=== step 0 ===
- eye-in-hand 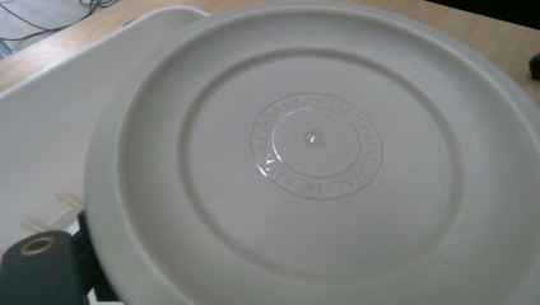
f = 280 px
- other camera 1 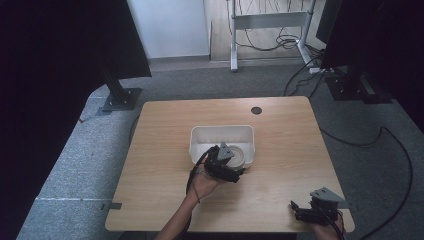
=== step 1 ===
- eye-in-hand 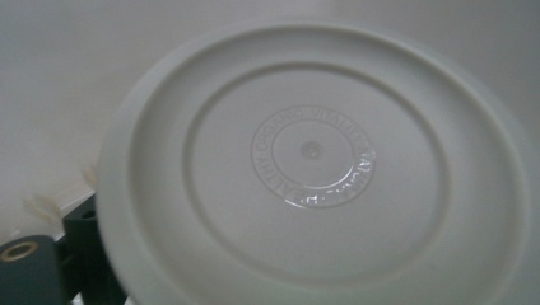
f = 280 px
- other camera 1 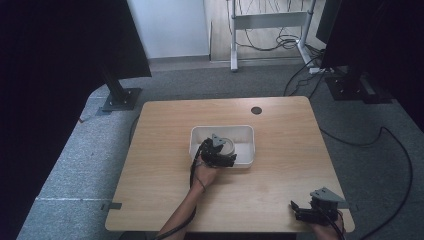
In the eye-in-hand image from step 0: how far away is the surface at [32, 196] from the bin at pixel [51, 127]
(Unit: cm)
4.9
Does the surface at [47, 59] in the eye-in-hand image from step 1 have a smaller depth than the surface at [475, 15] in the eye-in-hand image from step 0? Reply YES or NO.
YES
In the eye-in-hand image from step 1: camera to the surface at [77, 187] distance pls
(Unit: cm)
12.4
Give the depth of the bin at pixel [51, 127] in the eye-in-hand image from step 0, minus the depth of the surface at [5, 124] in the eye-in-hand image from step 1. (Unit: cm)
7.2
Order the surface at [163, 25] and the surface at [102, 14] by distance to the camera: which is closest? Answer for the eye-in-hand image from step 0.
surface at [163, 25]
